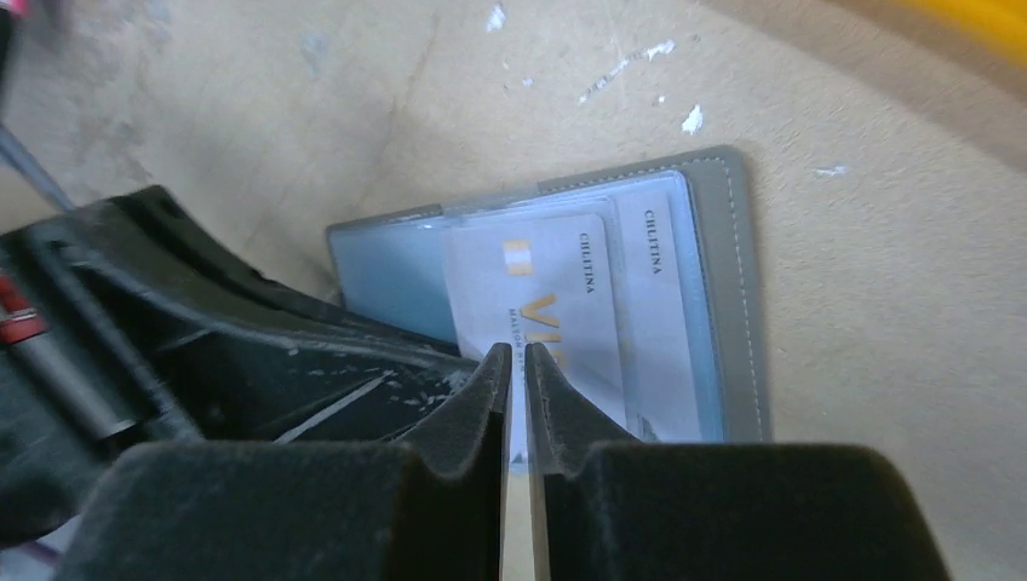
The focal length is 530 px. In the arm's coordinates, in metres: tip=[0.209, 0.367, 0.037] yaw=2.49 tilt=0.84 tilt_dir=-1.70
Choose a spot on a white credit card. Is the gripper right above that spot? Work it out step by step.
White credit card: pixel (551, 285)
Where the gripper would land: (547, 336)
Error right in the picture ≈ 0.001 m
Error up in the picture ≈ 0.017 m
Picture right, in the arm's axes = (cos(yaw), sin(yaw)) = (cos(2.49), sin(2.49)) = (-0.795, 0.606)
Picture up, in the arm's axes = (-sin(yaw), cos(yaw)) = (-0.606, -0.795)
Move = error right * picture right + error up * picture up = 0.001 * (-0.795, 0.606) + 0.017 * (-0.606, -0.795) = (-0.011, -0.013) m
New position = tip + move = (0.209, 0.367) + (-0.011, -0.013) = (0.198, 0.354) m
Distance to move = sqrt((-0.011)^2 + (-0.013)^2) = 0.017 m
Lined up (within 0.02 m)? 0.017 < 0.02, so yes
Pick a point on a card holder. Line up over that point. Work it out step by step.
Card holder: pixel (733, 303)
Where the gripper would land: (547, 336)
Error right in the picture ≈ 0.052 m
Error up in the picture ≈ 0.014 m
Picture right, in the arm's axes = (cos(yaw), sin(yaw)) = (cos(2.49), sin(2.49)) = (-0.795, 0.606)
Picture up, in the arm's axes = (-sin(yaw), cos(yaw)) = (-0.606, -0.795)
Move = error right * picture right + error up * picture up = 0.052 * (-0.795, 0.606) + 0.014 * (-0.606, -0.795) = (-0.050, 0.020) m
New position = tip + move = (0.209, 0.367) + (-0.050, 0.020) = (0.159, 0.387) m
Distance to move = sqrt((-0.050)^2 + 0.020^2) = 0.054 m
Lined up to begin with (within 0.02 m)? 0.054 >= 0.02, so no
